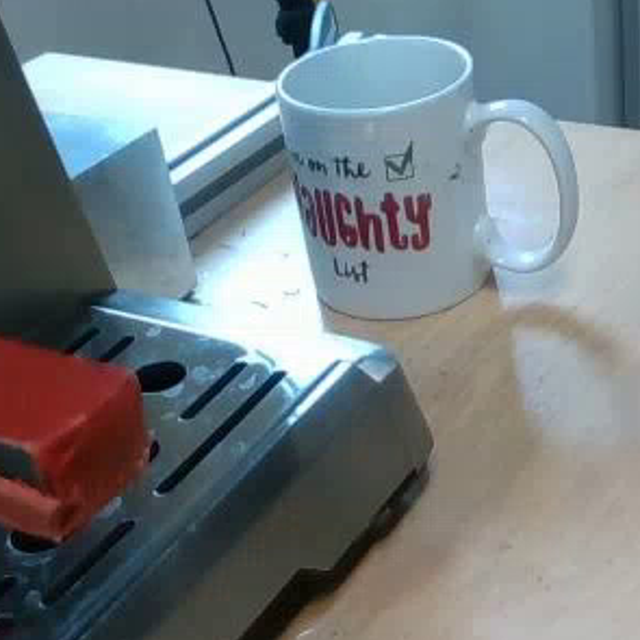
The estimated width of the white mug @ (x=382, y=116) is 11 centimeters.
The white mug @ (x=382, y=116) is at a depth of 50 centimeters.
